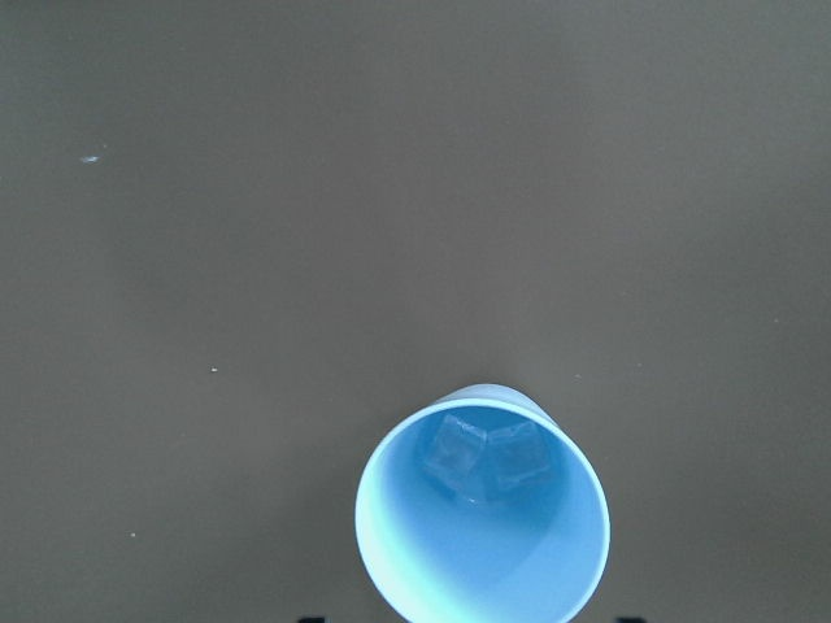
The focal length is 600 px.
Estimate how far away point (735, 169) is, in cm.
24.1
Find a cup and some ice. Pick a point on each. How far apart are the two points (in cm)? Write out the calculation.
Cup: at (495, 561), depth ≈ 22.7 cm
Ice: at (475, 457), depth ≈ 26.3 cm
Difference across the image ≈ 3.1 cm
Depth difference = 26.3 − 22.7 = 3.6 cm
Total distance = √(difference across the image² + depth difference²) = √(3.1² + 3.6²) = 4.8 cm
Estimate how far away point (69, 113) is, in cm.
28.8
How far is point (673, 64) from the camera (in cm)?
24.2
